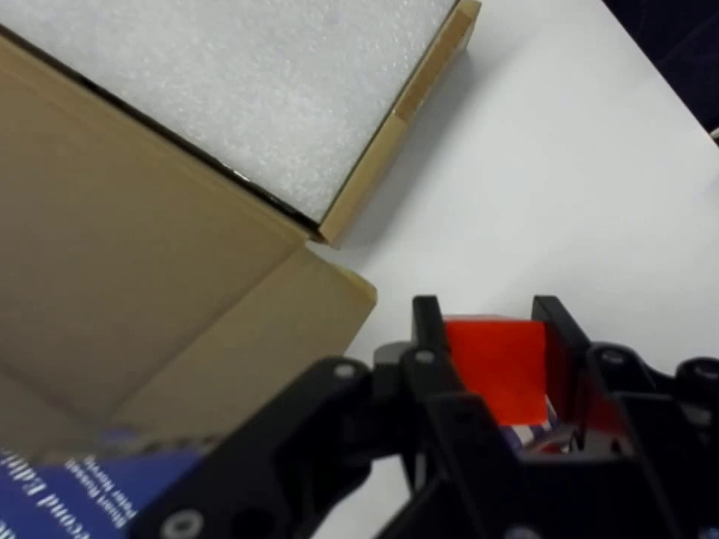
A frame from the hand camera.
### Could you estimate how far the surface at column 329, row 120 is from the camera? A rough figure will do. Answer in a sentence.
I'd estimate 9 inches.

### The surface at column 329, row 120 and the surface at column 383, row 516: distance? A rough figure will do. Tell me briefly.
Looks like 7 inches.

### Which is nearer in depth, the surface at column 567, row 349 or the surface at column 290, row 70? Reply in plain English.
The surface at column 567, row 349, by the look of it.

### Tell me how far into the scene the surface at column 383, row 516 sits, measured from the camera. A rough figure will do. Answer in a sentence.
Its depth is about 11 inches.

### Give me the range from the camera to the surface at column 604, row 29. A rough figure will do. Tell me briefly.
11 inches.

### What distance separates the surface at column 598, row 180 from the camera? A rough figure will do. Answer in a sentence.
That's 11 inches.

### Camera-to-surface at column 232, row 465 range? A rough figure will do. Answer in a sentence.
The camera is 4 inches from the surface at column 232, row 465.

